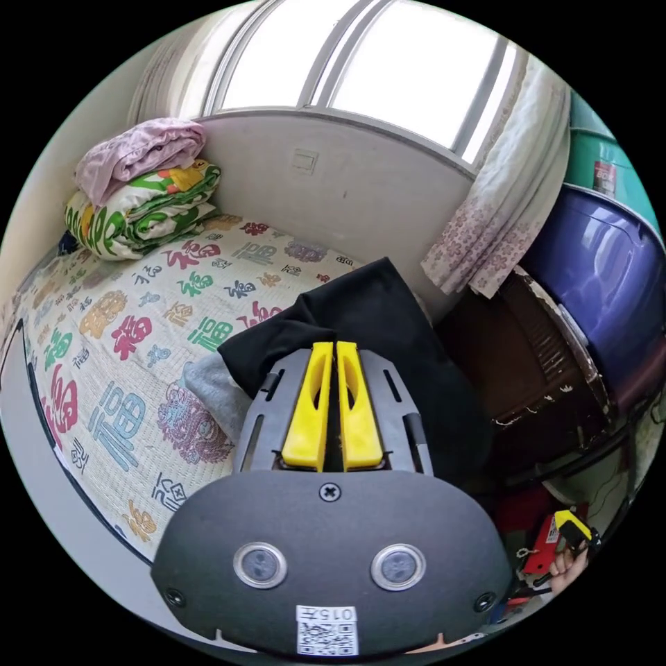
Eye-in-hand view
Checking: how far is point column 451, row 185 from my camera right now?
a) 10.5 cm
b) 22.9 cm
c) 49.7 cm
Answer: c
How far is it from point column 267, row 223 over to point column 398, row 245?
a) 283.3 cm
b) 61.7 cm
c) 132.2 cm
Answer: b
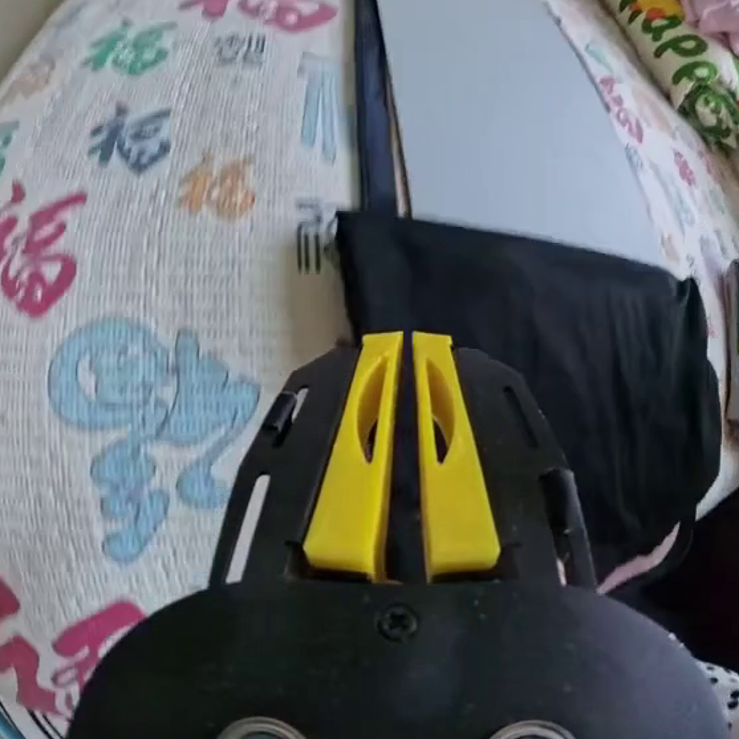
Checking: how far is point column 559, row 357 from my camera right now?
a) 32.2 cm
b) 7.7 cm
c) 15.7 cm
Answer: a
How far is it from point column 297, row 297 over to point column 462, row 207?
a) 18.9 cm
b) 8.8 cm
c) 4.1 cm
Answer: a
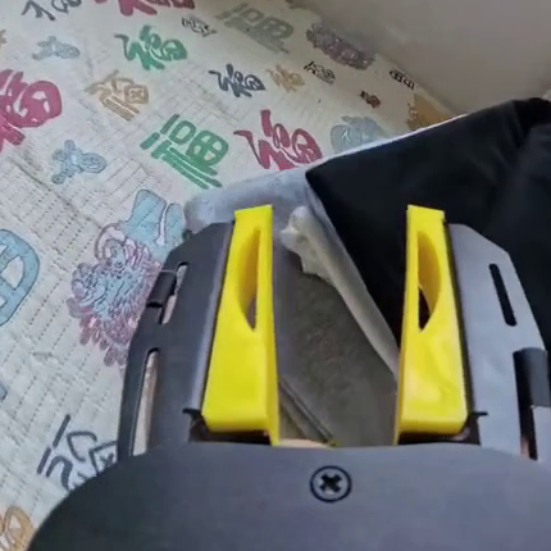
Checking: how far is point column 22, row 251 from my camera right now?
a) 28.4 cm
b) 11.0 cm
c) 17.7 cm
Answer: a
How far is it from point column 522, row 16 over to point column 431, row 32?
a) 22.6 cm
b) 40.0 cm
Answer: a
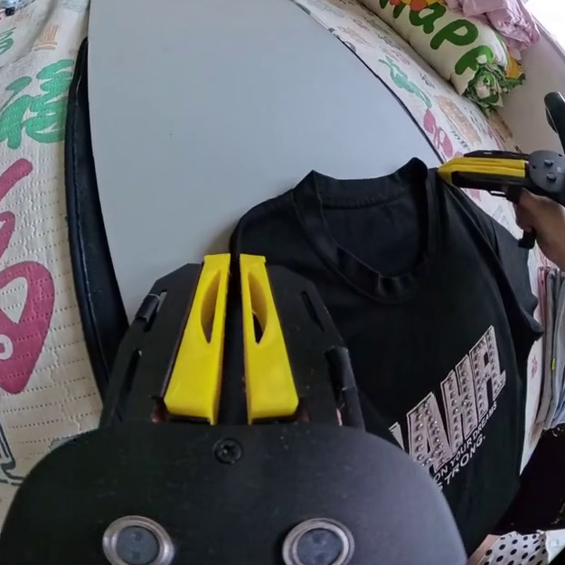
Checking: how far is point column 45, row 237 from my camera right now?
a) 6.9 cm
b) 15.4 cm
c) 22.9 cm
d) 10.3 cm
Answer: d
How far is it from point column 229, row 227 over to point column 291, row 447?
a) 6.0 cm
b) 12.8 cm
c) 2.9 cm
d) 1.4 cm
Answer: b
